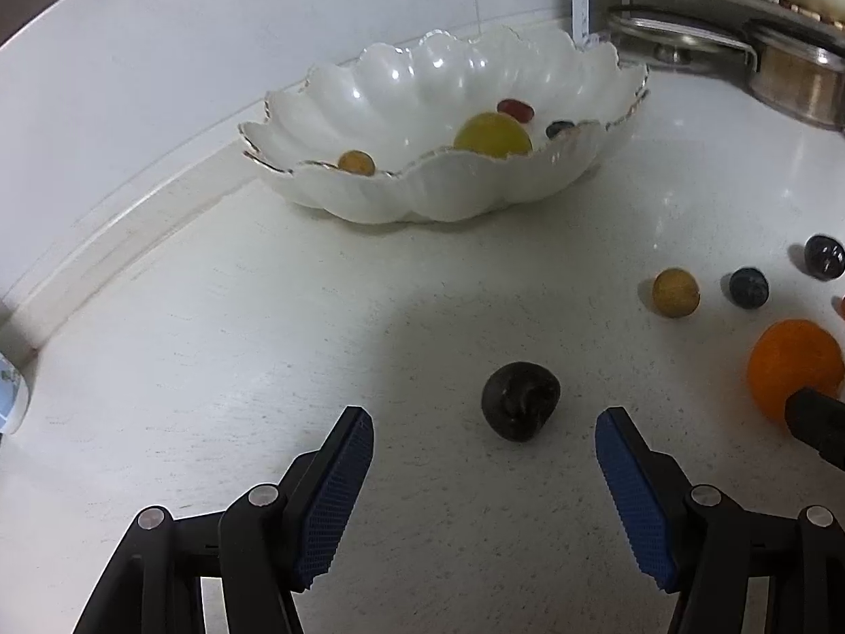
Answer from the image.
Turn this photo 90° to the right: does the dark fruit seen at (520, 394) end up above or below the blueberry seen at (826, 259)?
Above
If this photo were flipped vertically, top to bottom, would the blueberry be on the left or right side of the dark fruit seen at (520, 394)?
Right
